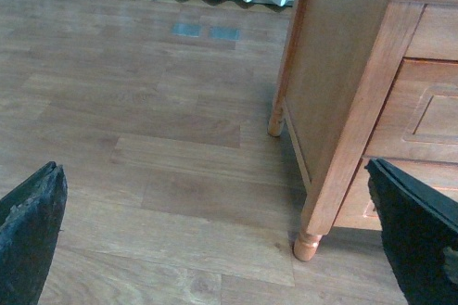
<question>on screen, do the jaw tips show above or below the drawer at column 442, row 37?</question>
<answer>The jaw tips appear below the drawer at column 442, row 37 in the picture.</answer>
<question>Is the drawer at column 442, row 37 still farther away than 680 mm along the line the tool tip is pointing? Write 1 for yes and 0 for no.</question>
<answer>0</answer>
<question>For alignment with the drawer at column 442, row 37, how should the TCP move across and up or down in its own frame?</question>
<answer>It's 281 mm to the right and 71 mm down in the gripper's frame.</answer>
